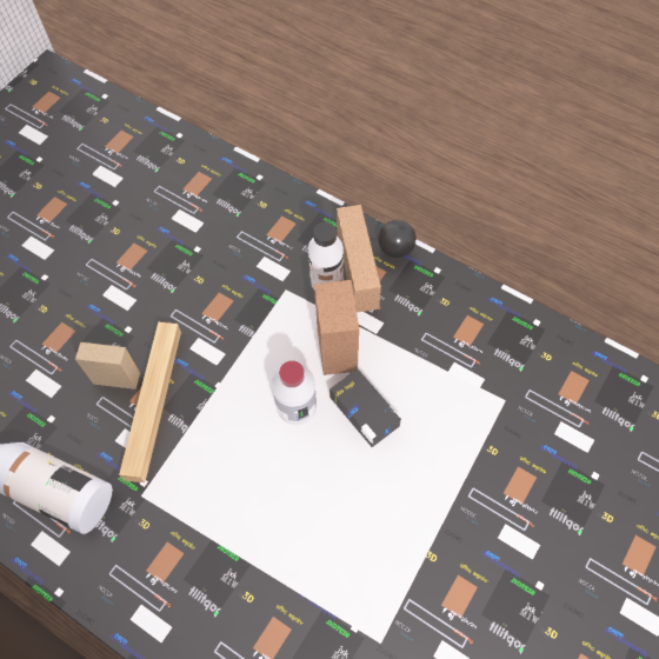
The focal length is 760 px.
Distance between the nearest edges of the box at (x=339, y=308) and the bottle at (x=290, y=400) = 3 cm
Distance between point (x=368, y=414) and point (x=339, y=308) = 14 cm
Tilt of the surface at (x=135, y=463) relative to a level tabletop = 1 deg
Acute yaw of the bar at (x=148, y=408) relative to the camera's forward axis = 9 deg
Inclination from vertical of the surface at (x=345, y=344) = 0 deg
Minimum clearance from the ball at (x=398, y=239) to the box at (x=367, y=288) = 2 cm
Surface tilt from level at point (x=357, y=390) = 0 deg
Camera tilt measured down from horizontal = 63 deg
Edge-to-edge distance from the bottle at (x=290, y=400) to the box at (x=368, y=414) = 2 cm
